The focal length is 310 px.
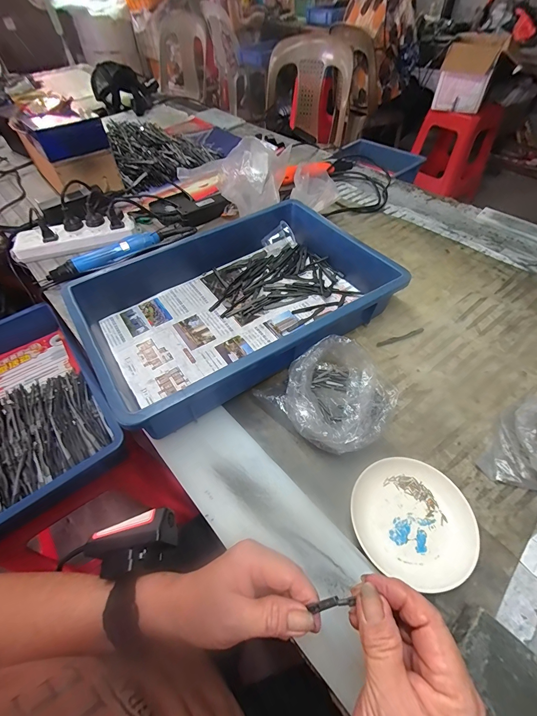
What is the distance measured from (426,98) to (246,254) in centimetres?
196.9

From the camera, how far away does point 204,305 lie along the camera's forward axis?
51.8 centimetres

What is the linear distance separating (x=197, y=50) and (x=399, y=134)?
4.128 feet

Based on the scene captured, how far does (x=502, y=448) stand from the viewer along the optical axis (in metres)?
0.367

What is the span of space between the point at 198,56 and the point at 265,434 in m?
2.289

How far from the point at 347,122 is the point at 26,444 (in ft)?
7.103

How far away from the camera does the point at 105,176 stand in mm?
711

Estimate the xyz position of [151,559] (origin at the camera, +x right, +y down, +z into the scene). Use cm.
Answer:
(-9.6, 16.4, 25.3)

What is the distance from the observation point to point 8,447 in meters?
0.488

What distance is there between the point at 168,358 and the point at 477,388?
0.432 metres

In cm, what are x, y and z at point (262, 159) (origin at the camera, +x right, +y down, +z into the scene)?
(-1.2, -37.9, 59.4)

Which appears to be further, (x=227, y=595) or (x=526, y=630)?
(x=526, y=630)

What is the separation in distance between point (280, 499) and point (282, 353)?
0.164 meters

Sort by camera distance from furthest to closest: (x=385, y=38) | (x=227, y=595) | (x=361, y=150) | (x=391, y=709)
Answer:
(x=385, y=38), (x=361, y=150), (x=227, y=595), (x=391, y=709)

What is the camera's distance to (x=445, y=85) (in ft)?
4.788

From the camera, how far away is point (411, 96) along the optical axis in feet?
5.776

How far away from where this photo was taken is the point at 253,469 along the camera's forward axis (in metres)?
0.354

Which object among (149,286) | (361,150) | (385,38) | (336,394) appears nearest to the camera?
(336,394)

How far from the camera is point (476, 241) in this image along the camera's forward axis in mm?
616

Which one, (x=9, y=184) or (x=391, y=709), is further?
(x=9, y=184)

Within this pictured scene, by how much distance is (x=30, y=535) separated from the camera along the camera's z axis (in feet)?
1.693

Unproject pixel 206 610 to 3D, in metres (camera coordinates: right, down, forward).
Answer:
(-0.042, 0.172, 0.212)

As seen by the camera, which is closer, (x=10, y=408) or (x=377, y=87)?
(x=10, y=408)
